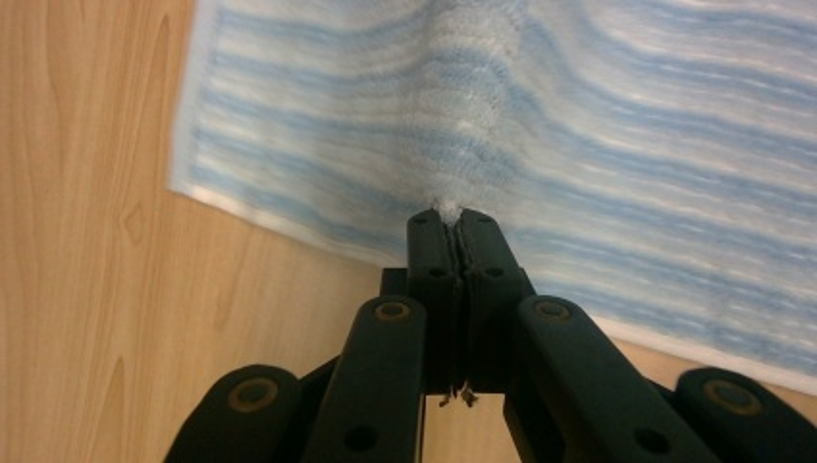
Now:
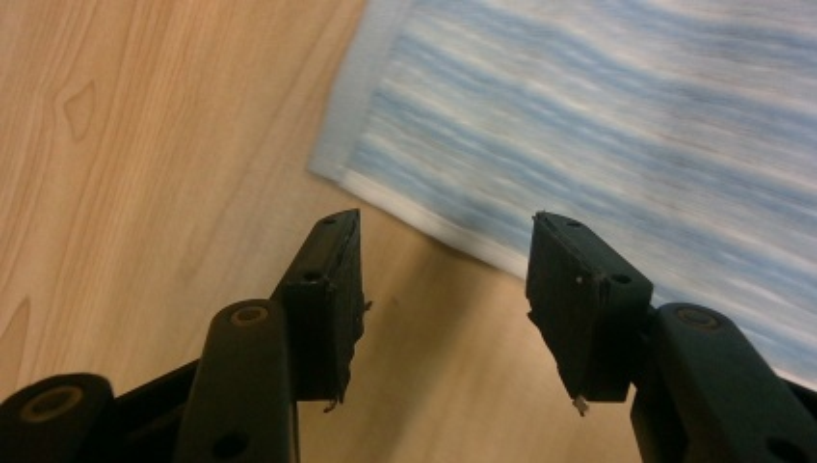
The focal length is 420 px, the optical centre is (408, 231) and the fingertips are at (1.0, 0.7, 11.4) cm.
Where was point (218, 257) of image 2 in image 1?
[239, 310]
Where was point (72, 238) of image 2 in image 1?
[142, 311]
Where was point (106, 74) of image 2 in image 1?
[147, 195]
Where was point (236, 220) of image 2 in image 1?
[246, 283]
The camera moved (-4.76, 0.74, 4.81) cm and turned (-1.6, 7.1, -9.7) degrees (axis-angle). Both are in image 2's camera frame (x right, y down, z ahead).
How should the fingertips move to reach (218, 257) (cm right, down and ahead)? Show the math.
In image 1: (239, 310)
Lens distortion: small
With the camera's turn undone = (239, 310) rotated by (1.6, -7.1, 9.7) degrees = (165, 267)
Parallax in x = 165 - 218 = -53 px
Pixels from centre = 165 - 408 = -243 px
Depth = (focal length * move right - pixels from centre * move ahead) / parallax = (420 * (-4.76) - (-243) * 4.81) / (-53) = (-1999.2 - (-1168.83)) / (-53) = -830.37 / (-53) = 15.7 cm
Right of the camera = (x - centre x) * depth / focal length = (218 - 408) * 15.7 / 420 = -7.1 cm
Down from the camera = (y - centre y) * depth / focal length = (257 - 231) * 15.7 / 420 = 1.0 cm
Offset = (right, down, depth) - fingertips = (-7.1, 1.0, 15.7) - (1.0, 0.7, 11.4) = (-8.1, 0.3, 4.3) cm
Between the fingers? no
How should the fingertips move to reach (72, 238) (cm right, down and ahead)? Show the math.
In image 1: (142, 311)
Lens distortion: small
With the camera's turn undone = (142, 311) rotated by (1.6, -7.1, 9.7) degrees = (54, 251)
Parallax in x = 54 - 72 = -18 px
Pixels from centre = 54 - 408 = -354 px
Depth = (focal length * move right - pixels from centre * move ahead) / parallax = (420 * (-4.76) - (-354) * 4.81) / (-18) = (-1999.2 - (-1702.74)) / (-18) = -296.46 / (-18) = 16.5 cm
Right of the camera: about -13.4 cm
Down from the camera: about 0.3 cm
Offset = (right, down, depth) - fingertips = (-13.4, 0.3, 16.5) - (1.0, 0.7, 11.4) = (-14.4, -0.4, 5.1) cm
Between the fingers? no
